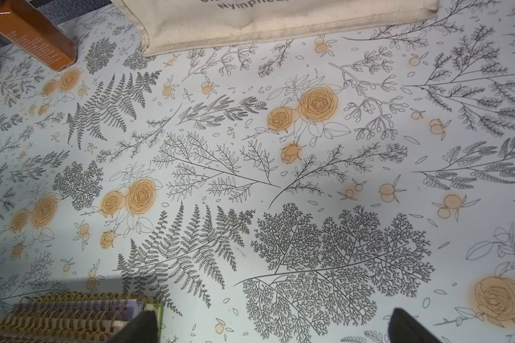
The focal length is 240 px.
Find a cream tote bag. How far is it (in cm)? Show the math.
Location: (184, 11)
Edges: (126, 15), (433, 15)
Size in the image = 433 - 126 = 307 px
Physical size ~ 35.7 cm
Depth = focal length * physical size / size in the image = 240 * 35.7 / 307 = 27.9 cm
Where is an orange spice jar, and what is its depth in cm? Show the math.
Location: (11, 15)
Edges: (9, 40), (33, 6)
Size in the image = sqrt((33 - 9)**2 + (40 - 6)**2) = 42 px
Physical size ~ 5.4 cm
Depth = focal length * physical size / size in the image = 240 * 5.4 / 42 = 30.9 cm
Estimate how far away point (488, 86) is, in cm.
20.1
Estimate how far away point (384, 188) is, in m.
0.201
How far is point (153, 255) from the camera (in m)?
0.242
